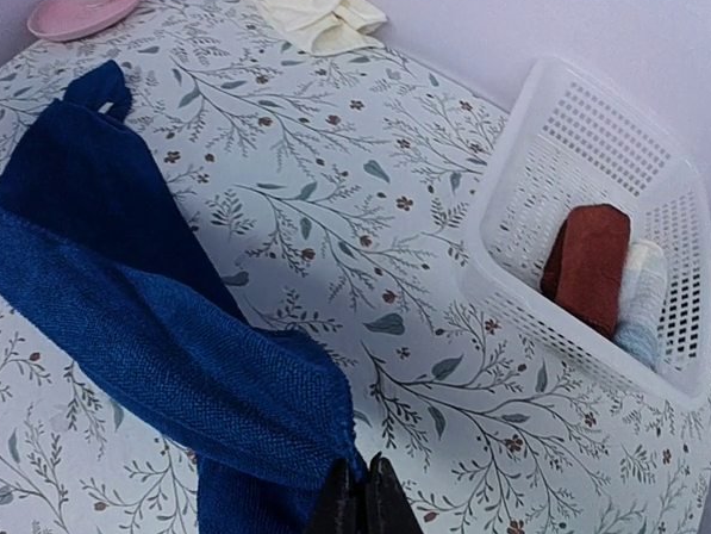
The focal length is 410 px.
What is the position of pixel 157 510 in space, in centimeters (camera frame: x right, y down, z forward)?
(-14.2, 17.6, 23.2)

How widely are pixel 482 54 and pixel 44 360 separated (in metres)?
0.59

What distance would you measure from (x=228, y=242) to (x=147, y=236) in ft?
0.23

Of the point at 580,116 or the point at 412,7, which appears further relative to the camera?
the point at 412,7

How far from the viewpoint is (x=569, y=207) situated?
16.78 inches

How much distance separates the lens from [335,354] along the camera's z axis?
31.2 centimetres

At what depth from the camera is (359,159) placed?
1.326 ft

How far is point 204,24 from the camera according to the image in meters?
0.48

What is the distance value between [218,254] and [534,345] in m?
0.29

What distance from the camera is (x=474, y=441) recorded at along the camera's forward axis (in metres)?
0.30

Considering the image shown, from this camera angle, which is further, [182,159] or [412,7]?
[412,7]

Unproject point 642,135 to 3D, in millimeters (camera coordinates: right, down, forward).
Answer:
(361, -165, 404)

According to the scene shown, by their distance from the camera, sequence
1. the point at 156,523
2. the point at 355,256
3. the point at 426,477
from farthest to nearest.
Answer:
the point at 355,256 > the point at 426,477 > the point at 156,523

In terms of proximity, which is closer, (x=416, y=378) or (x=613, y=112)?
(x=416, y=378)

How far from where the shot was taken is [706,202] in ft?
1.14

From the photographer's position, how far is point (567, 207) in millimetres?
426

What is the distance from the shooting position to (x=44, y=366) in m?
0.26

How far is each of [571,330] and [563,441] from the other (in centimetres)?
14.1

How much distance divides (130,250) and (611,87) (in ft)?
1.82

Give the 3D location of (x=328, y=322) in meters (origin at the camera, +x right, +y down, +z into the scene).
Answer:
(-0.022, 0.044, 0.322)

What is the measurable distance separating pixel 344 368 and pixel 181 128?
296 mm

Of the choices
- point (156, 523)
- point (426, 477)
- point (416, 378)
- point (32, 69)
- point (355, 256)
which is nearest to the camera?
point (156, 523)

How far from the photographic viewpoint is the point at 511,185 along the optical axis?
0.42 m
